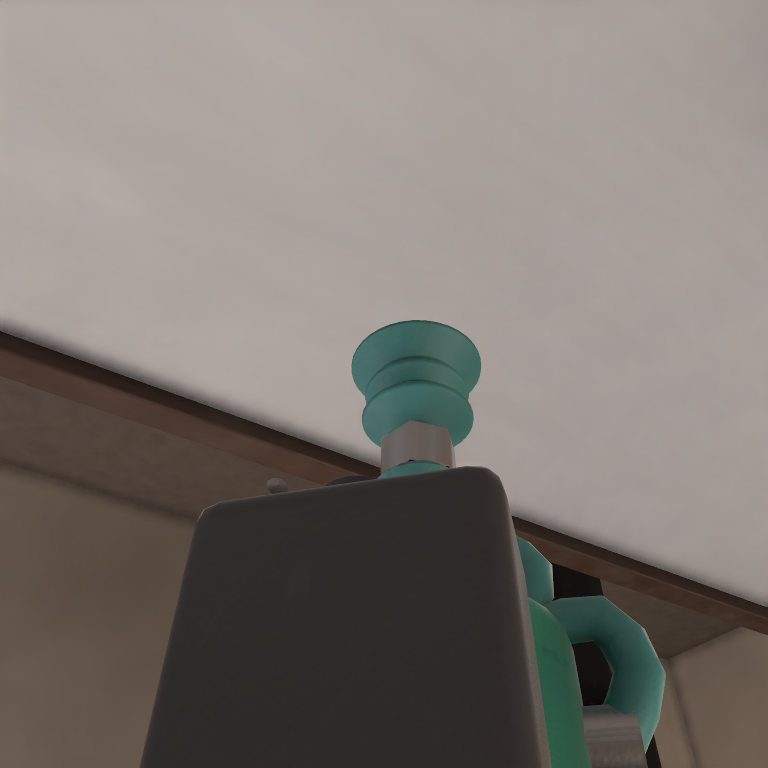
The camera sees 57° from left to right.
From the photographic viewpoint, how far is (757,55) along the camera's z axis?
24.1cm

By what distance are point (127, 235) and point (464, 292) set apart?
0.485ft

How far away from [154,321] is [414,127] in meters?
0.154

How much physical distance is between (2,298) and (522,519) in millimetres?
319

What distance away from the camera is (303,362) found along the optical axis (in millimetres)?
350

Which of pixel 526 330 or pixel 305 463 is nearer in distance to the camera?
pixel 526 330

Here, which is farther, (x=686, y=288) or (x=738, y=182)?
(x=686, y=288)

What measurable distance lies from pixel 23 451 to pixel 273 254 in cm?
160.6

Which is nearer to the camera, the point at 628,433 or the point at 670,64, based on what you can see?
the point at 670,64

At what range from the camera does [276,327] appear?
333mm

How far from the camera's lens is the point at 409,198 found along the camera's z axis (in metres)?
0.282

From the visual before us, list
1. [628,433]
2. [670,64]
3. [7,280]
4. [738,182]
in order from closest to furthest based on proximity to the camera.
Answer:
[670,64] → [738,182] → [7,280] → [628,433]

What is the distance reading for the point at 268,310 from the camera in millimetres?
326

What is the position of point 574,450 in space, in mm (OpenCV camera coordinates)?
(109, 38, 400)

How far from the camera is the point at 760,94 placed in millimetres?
251

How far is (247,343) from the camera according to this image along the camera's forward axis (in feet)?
1.119

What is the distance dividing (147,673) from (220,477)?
46.8 centimetres

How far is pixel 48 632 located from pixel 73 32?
1584mm

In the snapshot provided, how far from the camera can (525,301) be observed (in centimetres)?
32.1

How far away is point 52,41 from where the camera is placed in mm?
239

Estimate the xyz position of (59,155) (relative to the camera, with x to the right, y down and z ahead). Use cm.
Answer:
(-12.5, -8.8, 27.0)

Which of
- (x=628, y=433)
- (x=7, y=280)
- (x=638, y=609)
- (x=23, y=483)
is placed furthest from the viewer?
(x=638, y=609)

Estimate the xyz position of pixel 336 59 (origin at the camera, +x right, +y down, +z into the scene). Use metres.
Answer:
(-0.016, -0.112, 0.243)
